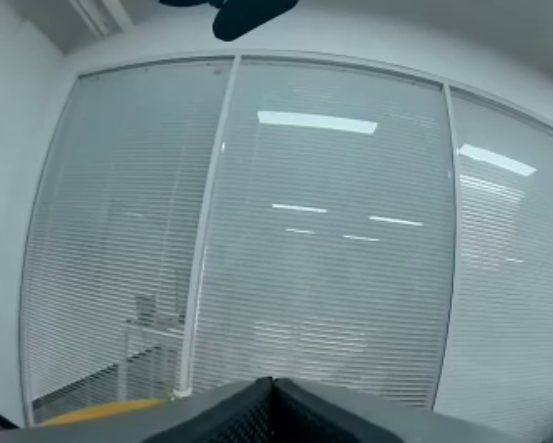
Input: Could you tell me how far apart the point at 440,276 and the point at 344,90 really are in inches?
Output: roughly 39.0 inches
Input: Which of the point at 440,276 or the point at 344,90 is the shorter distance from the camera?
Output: the point at 440,276
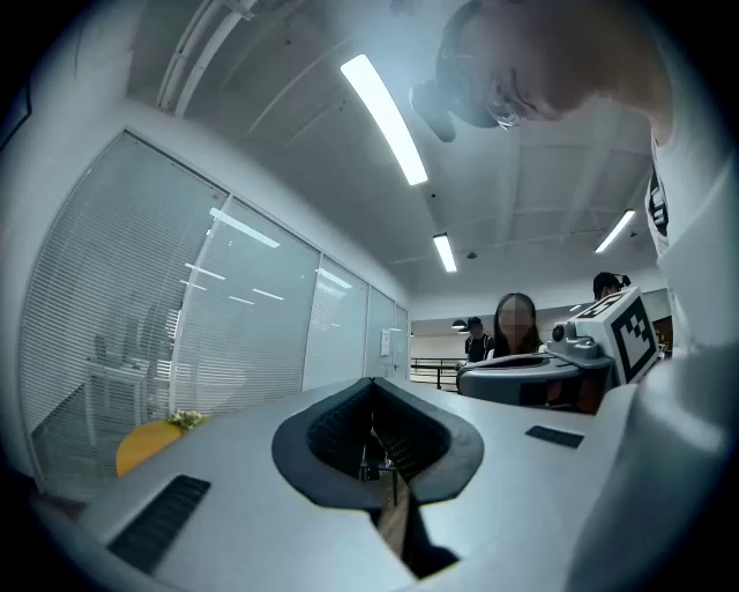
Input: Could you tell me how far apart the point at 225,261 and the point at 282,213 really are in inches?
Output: roughly 30.4 inches
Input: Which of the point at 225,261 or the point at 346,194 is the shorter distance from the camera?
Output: the point at 225,261
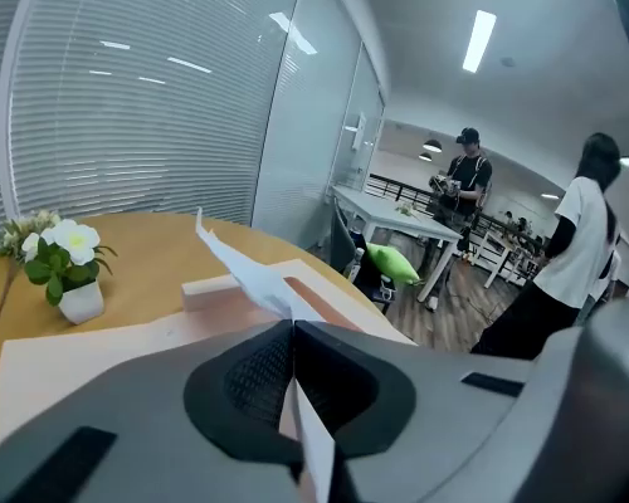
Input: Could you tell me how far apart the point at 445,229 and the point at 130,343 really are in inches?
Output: roughly 79.7 inches
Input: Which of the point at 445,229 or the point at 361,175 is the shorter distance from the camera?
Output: the point at 445,229
